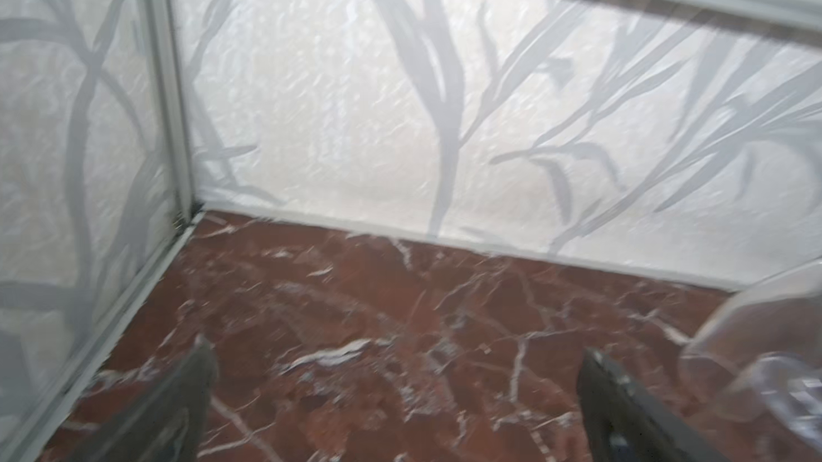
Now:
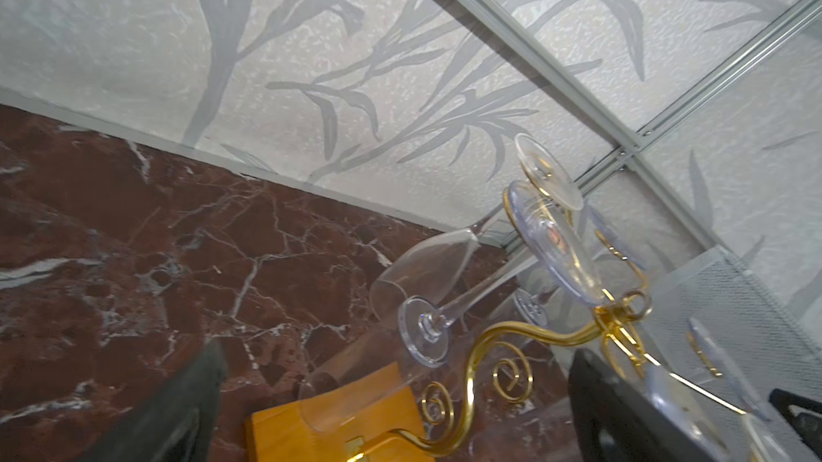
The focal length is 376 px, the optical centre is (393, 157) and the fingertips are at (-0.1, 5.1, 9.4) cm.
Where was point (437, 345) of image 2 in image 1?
out of view
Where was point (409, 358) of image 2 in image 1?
[798, 446]
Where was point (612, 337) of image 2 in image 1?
out of view
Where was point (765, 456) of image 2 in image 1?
out of view
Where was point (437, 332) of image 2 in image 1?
out of view
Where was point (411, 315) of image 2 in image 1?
[775, 380]
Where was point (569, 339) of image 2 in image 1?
out of view
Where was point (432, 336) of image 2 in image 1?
out of view
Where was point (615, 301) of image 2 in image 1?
out of view
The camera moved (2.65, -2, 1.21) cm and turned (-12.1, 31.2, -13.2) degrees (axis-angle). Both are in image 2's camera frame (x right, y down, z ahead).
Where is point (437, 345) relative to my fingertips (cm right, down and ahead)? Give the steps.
Same point in image 1: out of view, so can't triangulate
Depth by eye ≈ 25.1 cm
Right of the camera ≈ 2.9 cm
Down from the camera ≈ 11.8 cm
Offset = (right, down, depth) − fingertips = (2.9, 11.8, 25.1) − (-0.1, 5.1, 9.4) = (3.0, 6.7, 15.7) cm
Between the fingers? no
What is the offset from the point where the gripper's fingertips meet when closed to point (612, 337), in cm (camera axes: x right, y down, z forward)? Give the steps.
Same point in image 1: out of view, so can't triangulate
Depth by eye ≈ 23.6 cm
Right of the camera ≈ 13.8 cm
Down from the camera ≈ 10.6 cm
Offset = (right, down, depth) − fingertips = (13.8, 10.6, 23.6) − (-0.1, 5.1, 9.4) = (13.9, 5.5, 14.2) cm
Between the fingers? no
